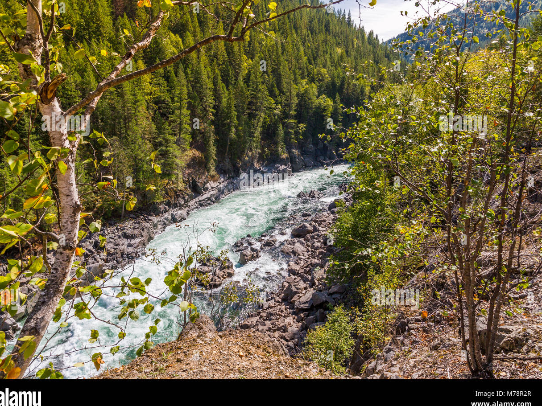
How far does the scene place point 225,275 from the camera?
13447 mm

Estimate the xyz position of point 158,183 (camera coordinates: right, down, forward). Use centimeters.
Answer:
(-947, -161, 2276)

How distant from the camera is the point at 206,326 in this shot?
6.06 m

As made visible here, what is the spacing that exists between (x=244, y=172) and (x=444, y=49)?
32.2m

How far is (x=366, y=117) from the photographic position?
3601 millimetres

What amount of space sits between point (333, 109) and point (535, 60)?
49515mm

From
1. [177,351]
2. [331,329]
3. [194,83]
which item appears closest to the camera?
[177,351]

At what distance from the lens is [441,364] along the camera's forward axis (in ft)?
15.7

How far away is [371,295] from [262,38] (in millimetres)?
8383

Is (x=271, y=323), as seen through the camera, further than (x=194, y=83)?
No

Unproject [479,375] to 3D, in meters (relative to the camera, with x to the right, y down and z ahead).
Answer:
(2.65, 2.19, 3.57)

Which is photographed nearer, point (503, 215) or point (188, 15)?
point (503, 215)

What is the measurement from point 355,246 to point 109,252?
14206 millimetres

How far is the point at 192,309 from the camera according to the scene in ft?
6.63

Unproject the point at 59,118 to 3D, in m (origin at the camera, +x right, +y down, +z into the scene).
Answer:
(-1.26, -0.51, 1.61)

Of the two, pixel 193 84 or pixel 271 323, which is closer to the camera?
pixel 271 323

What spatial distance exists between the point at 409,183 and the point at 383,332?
5440mm

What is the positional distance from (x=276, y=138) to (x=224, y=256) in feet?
97.2

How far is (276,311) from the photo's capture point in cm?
1116

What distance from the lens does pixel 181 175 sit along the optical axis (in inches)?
1004

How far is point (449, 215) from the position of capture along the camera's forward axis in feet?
11.1

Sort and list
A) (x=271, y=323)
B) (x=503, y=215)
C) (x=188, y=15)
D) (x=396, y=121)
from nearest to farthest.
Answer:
(x=503, y=215) → (x=396, y=121) → (x=271, y=323) → (x=188, y=15)

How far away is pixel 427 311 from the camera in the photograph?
6933mm
